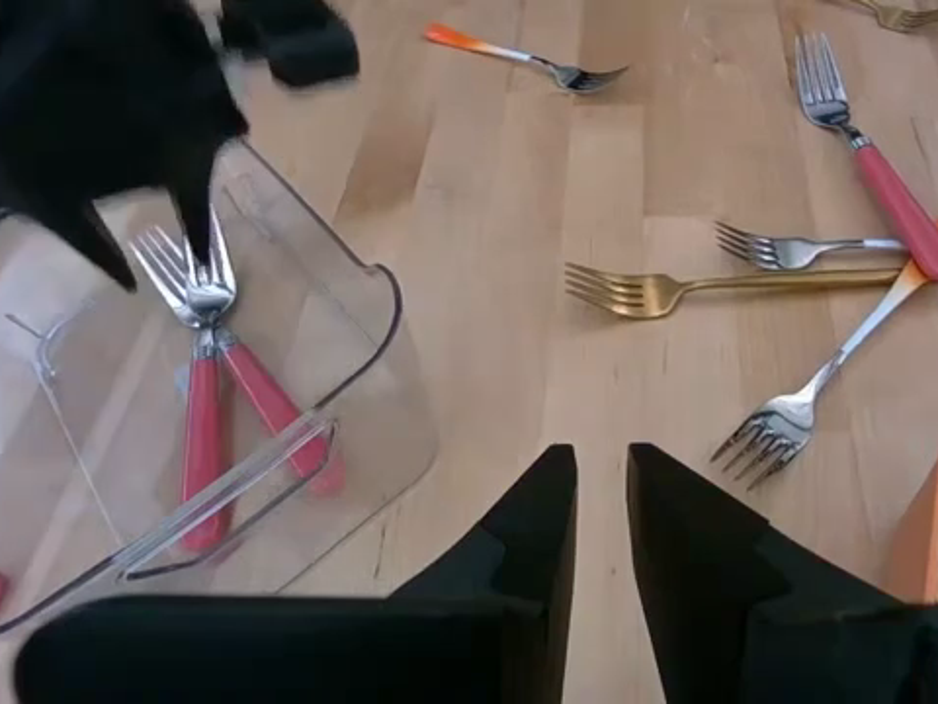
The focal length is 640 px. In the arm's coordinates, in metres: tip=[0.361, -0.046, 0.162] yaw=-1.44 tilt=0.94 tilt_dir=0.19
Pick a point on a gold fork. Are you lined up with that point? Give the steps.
Gold fork: pixel (639, 296)
Where the gripper would land if lowered vertically: (602, 643)
Offset right in the image ≈ 0.029 m
Offset up in the image ≈ 0.165 m
Image right, in the arm's axes = (cos(yaw), sin(yaw)) = (cos(-1.44), sin(-1.44)) = (0.130, -0.991)
Image up, in the arm's axes = (-sin(yaw), cos(yaw)) = (0.991, 0.130)
Move = offset right · image right + offset up · image up = 0.029 · (0.130, -0.991) + 0.165 · (0.991, 0.130) = (0.167, -0.007) m
New position = tip + move = (0.361, -0.046) + (0.167, -0.007) = (0.528, -0.053) m
Distance to move = √(0.167² + (-0.007)²) = 0.167 m
Lined up (within 0.02 m)? 0.167 ≥ 0.02, so no
